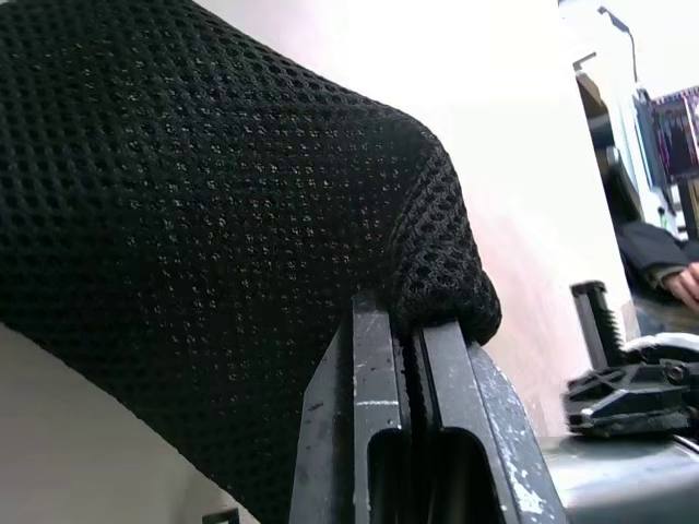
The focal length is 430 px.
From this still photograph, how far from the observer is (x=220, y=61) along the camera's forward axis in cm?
10.5

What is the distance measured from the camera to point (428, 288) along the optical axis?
7.0cm

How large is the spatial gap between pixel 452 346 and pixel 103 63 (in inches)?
4.07

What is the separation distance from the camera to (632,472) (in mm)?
105

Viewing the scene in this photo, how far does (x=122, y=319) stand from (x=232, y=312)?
2.5cm

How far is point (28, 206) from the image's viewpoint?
0.308 feet

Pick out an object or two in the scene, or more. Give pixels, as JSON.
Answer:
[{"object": "mesh", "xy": [217, 217]}]

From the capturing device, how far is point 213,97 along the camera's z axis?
0.10 metres

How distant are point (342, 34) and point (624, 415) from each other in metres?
0.20

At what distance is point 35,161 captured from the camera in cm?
9.5

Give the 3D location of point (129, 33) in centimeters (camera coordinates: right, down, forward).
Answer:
(-5.5, -5.8, 10.5)

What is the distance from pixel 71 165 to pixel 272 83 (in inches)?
1.95

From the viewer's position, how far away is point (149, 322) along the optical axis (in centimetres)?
9.8

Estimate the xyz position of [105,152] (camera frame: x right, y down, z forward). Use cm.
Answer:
(-5.5, -2.6, 9.7)

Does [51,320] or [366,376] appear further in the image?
[51,320]

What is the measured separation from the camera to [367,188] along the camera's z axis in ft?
0.34

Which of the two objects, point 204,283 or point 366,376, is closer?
point 366,376
